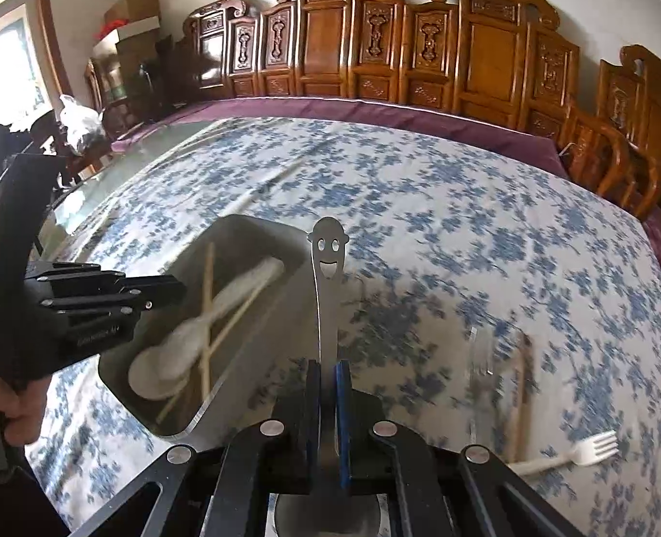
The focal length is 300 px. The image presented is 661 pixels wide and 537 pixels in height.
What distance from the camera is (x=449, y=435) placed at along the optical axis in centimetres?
18.6

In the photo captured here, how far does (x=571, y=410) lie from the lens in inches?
7.04

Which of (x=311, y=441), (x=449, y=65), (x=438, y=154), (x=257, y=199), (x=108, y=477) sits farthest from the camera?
(x=449, y=65)

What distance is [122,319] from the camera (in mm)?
131

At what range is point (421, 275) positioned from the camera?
0.968 feet

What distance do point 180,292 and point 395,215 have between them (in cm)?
26.5

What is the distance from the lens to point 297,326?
263 millimetres

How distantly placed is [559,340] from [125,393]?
40.8 centimetres

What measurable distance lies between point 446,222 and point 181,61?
1.957 meters

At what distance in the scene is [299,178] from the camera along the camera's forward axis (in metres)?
0.442

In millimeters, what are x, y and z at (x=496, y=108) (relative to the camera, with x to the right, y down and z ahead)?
(631, -634, 896)

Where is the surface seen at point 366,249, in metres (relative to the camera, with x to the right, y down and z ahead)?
(0.039, -0.021, 0.326)

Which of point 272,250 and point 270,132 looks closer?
point 272,250

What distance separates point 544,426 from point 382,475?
8.53 inches

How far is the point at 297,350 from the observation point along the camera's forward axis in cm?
24.7

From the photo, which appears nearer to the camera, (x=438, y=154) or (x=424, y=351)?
(x=424, y=351)

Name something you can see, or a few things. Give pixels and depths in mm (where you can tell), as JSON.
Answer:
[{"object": "tray", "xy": [213, 406], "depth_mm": 168}, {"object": "white plastic fork", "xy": [571, 455]}, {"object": "metal spoon", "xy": [328, 270], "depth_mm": 140}, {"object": "chopstick", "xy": [520, 397], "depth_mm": 198}, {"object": "metal fork", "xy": [481, 353], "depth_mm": 231}]

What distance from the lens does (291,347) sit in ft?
0.820
